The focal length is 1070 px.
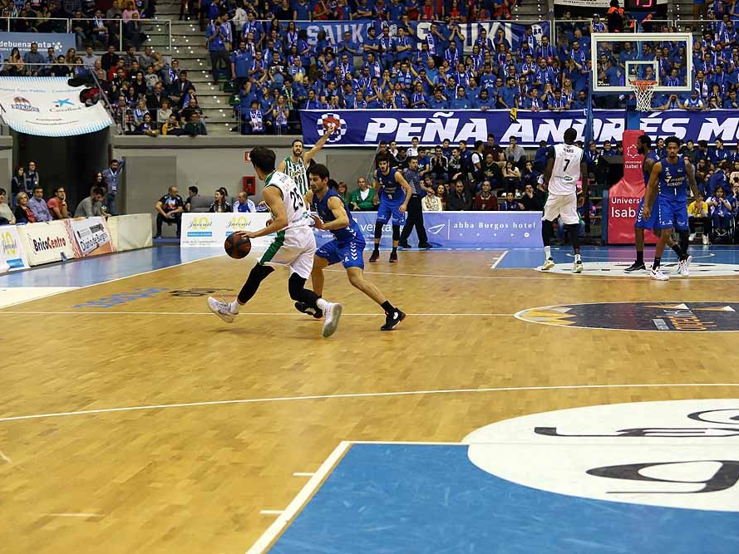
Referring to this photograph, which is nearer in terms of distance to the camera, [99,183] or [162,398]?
[162,398]

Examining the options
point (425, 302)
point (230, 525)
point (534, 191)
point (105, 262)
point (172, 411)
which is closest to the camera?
point (230, 525)

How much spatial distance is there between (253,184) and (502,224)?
7.75 metres

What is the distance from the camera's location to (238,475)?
531 cm

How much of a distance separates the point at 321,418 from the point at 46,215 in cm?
1777

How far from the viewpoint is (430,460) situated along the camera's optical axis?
215 inches

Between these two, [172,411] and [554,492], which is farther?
[172,411]

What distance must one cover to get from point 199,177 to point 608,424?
77.5ft

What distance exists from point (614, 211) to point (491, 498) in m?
20.2

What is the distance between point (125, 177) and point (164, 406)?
73.5ft

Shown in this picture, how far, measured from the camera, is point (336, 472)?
5268 millimetres

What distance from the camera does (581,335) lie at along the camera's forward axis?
9978mm

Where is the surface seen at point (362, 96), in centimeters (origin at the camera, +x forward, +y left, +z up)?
(2766, 19, 464)

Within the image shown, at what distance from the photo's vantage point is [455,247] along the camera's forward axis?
24042 millimetres

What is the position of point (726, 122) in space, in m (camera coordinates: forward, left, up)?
(26.18, -8.75, 3.78)

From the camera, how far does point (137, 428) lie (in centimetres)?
641

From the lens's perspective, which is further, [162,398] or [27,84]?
[27,84]

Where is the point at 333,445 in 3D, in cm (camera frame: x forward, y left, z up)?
(586, 19, -92)

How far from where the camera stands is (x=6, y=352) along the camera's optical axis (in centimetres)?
943

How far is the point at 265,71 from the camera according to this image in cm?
2971

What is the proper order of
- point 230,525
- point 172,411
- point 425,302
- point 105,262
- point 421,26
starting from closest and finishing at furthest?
point 230,525 < point 172,411 < point 425,302 < point 105,262 < point 421,26

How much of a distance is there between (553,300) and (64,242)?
429 inches

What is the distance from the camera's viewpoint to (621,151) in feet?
84.9
